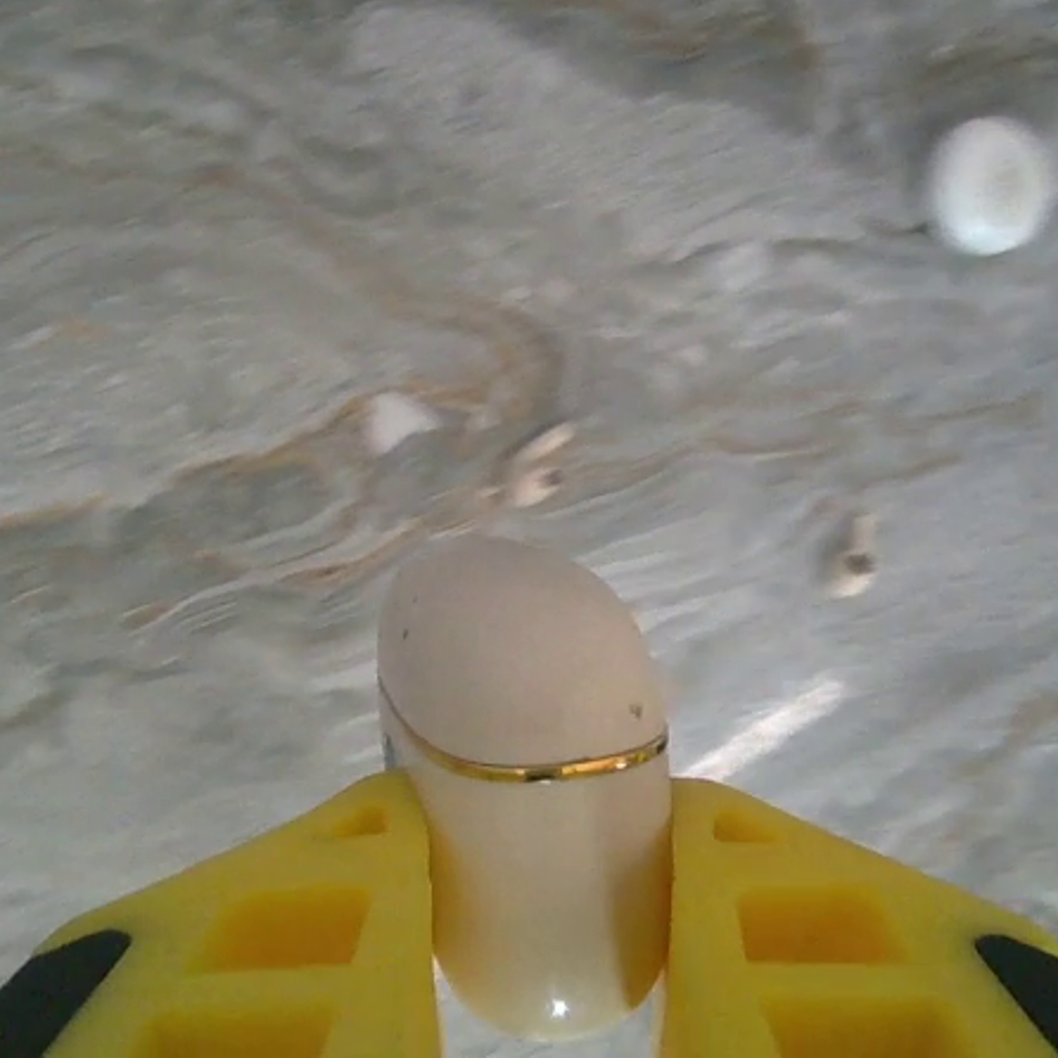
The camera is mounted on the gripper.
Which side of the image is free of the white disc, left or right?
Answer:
Left
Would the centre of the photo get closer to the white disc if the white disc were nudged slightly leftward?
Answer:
Yes
